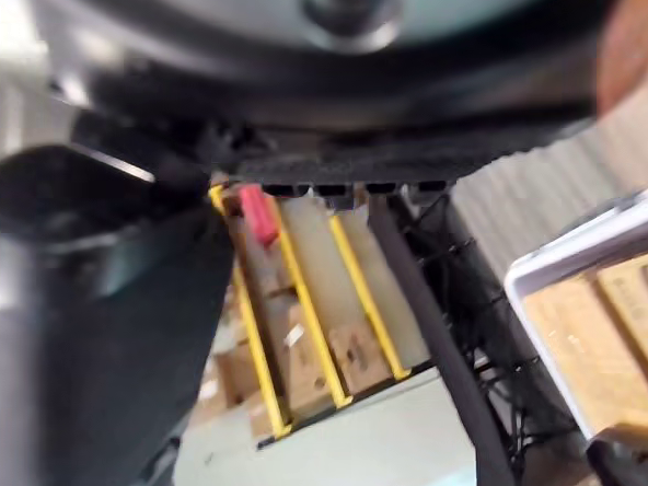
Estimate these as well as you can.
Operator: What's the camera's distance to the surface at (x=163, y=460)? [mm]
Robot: 69 millimetres
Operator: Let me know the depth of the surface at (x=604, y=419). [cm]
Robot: 43.0 centimetres
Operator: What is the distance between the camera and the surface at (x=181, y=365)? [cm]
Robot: 6.6 centimetres
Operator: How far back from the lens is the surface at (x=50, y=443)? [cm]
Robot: 4.8 centimetres
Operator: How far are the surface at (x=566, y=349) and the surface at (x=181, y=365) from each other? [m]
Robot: 0.566 metres
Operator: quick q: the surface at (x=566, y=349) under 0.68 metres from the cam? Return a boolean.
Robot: true
